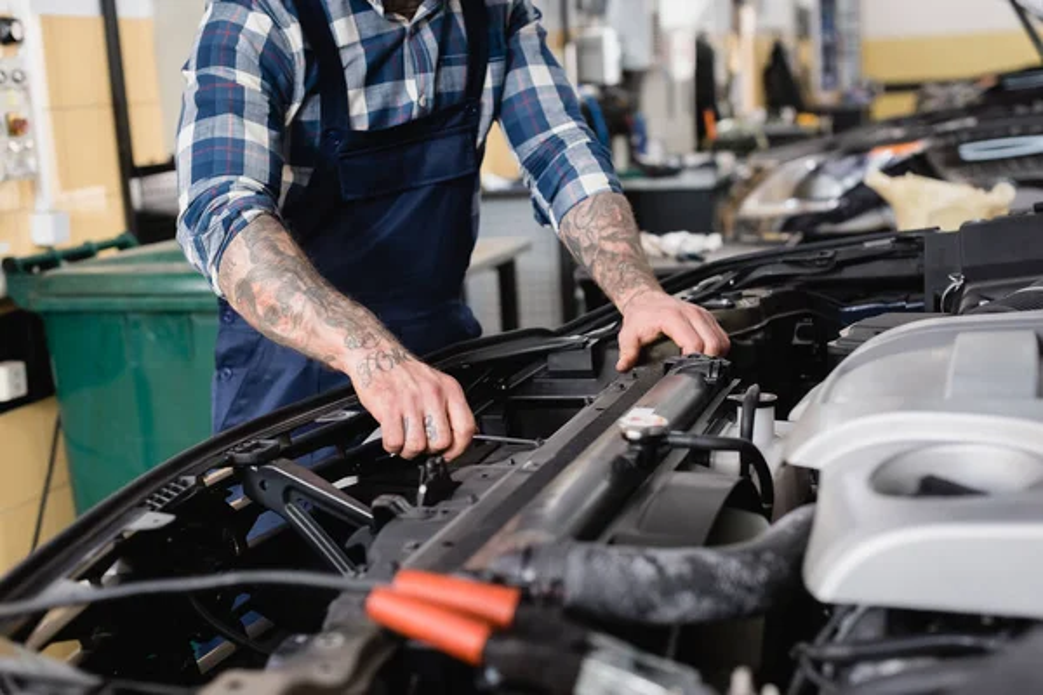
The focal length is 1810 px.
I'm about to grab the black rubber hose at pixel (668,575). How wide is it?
0.2 feet
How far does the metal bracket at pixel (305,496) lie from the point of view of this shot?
6.9 feet
